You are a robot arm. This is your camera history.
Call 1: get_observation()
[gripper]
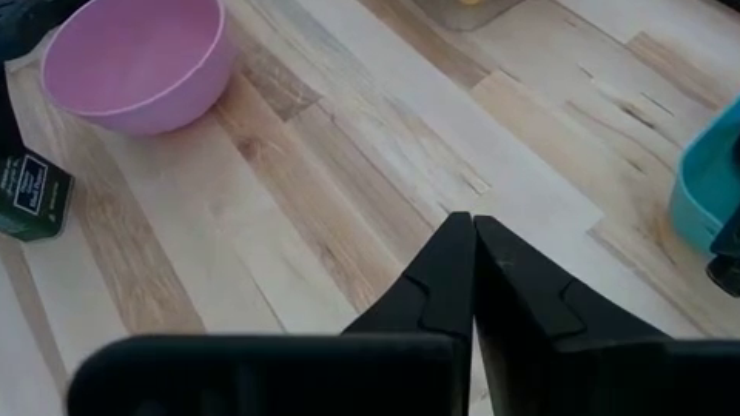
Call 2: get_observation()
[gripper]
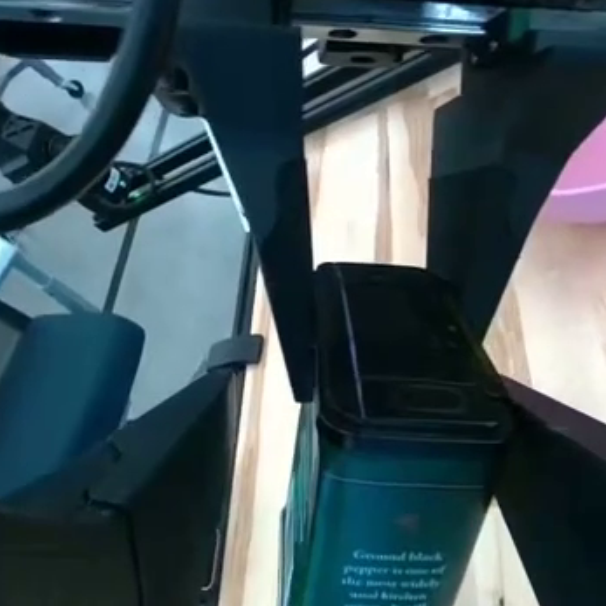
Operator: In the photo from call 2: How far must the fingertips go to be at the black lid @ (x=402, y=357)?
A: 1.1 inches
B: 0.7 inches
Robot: B
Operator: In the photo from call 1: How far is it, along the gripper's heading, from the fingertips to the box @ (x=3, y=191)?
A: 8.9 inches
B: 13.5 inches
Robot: A
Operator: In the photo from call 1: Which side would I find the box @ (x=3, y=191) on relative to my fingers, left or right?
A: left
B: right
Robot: A
